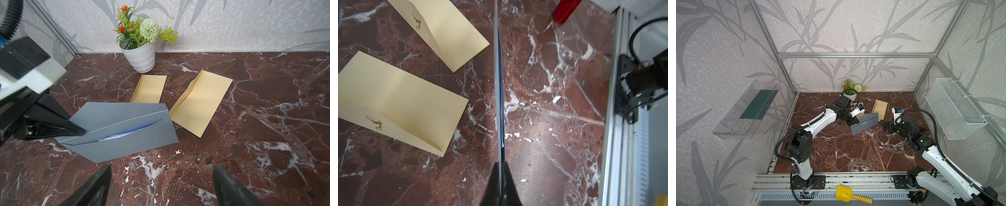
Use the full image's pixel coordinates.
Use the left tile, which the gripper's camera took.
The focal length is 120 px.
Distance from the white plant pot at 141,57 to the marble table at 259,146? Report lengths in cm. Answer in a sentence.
I get 41.9 centimeters.
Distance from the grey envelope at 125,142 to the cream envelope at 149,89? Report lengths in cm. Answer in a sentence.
I get 22.4 centimeters.
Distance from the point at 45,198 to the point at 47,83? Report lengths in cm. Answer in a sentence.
I get 35.2 centimeters.
